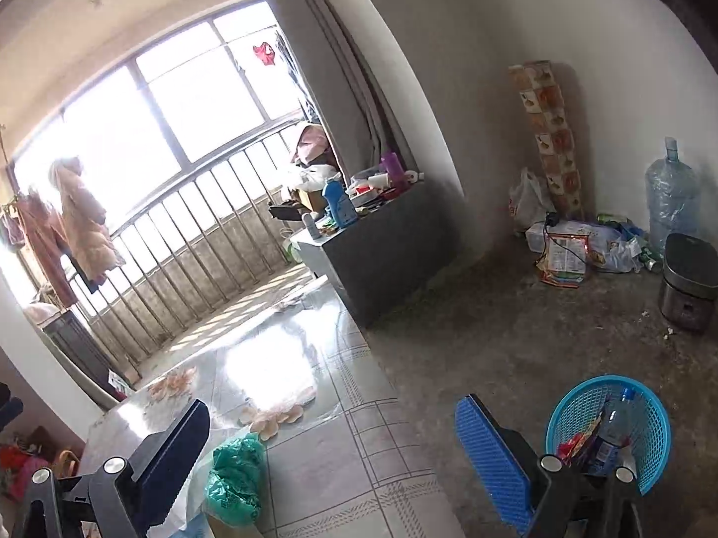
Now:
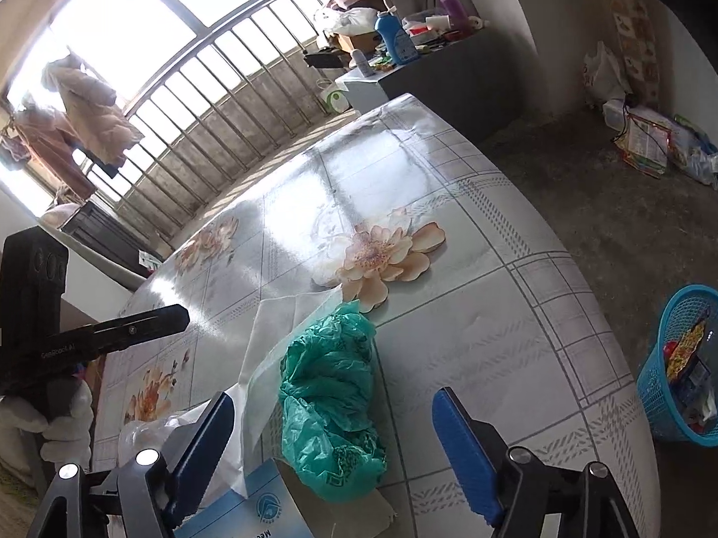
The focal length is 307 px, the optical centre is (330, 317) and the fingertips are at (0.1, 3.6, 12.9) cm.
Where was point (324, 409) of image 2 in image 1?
[229, 482]
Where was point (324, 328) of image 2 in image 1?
[232, 444]
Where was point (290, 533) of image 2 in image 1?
out of view
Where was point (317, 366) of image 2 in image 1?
[226, 461]
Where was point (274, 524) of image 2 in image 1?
out of view
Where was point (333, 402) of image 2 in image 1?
[234, 479]
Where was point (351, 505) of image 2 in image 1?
[240, 532]
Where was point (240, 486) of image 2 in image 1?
[184, 527]
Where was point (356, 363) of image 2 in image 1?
[247, 463]
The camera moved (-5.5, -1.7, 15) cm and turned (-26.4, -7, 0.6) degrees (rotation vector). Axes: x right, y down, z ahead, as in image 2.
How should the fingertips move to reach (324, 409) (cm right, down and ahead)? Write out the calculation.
Match in image 1: (229, 482)
Lens distortion: too large to triangulate
Depth by eye ≈ 13.5 cm
Right of the camera ≈ -0.2 cm
Down from the camera ≈ 4.2 cm
From the fingertips = (right, down, depth) - fingertips = (-0.2, 4.2, 13.5) - (0.1, 3.6, 12.9) = (-0.3, 0.6, 0.6) cm
If I closed now, would that point be between the fingertips? yes
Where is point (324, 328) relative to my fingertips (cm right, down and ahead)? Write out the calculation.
Match in image 1: (232, 444)
Lens distortion: too large to triangulate
Depth by eye ≈ 15.8 cm
Right of the camera = (x - centre x) · depth / focal length = (324 - 330) · 15.8 / 307 = -0.3 cm
Down from the camera = (y - centre y) · depth / focal length = (328 - 317) · 15.8 / 307 = 0.6 cm
From the fingertips = (right, down, depth) - fingertips = (-0.3, 0.6, 15.8) - (0.1, 3.6, 12.9) = (-0.4, -3.0, 2.9) cm
If I closed now, would that point be between the fingertips? no
